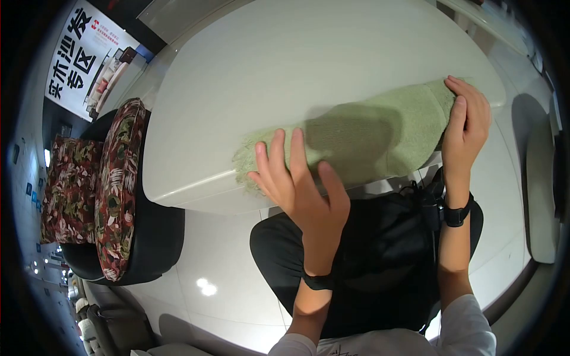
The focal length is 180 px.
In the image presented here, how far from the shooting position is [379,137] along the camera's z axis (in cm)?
18.6

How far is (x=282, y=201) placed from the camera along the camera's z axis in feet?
0.726

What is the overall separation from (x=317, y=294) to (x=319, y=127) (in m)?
0.298

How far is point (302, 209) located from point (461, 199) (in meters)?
0.257

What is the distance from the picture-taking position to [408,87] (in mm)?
171

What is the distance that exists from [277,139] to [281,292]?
0.385 metres

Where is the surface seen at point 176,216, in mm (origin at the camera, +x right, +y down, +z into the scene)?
(-548, 183, 740)

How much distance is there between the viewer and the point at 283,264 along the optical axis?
365 mm

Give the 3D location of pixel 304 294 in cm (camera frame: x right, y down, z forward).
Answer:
(2.7, 22.9, 30.6)

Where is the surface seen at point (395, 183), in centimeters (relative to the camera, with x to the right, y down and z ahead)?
(35.5, 1.9, 54.3)

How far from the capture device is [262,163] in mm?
209

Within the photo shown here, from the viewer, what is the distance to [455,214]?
205 mm

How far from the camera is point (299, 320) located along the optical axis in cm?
29.8

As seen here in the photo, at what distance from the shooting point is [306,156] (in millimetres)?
202

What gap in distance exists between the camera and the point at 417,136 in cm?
18.4
